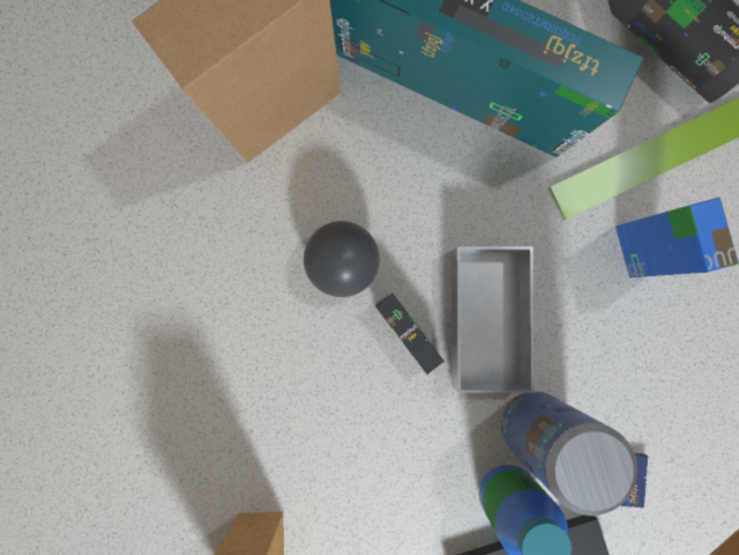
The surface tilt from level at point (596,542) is 0 deg.
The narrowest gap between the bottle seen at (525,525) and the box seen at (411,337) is 4 in.
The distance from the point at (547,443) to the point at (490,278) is 6 in.
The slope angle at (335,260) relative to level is 9 deg.
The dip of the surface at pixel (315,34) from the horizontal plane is 90 deg.
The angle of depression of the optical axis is 88 deg.
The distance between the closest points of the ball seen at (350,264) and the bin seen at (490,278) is 2 in.
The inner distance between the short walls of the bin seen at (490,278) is 4 in.
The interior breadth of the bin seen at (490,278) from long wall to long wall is 2 in.
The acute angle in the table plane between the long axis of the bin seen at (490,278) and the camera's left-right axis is 90 deg.
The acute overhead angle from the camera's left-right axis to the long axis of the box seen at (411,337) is 53 deg.
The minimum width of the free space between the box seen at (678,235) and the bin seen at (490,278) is 3 in.
